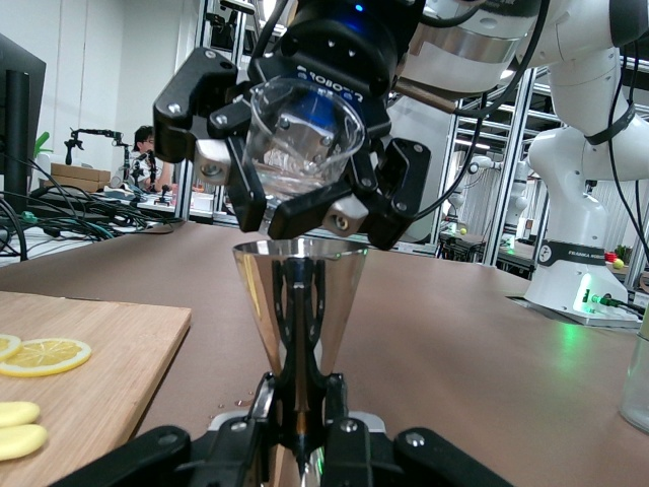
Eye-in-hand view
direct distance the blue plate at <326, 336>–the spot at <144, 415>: No blue plate in view
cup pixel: <301, 295>
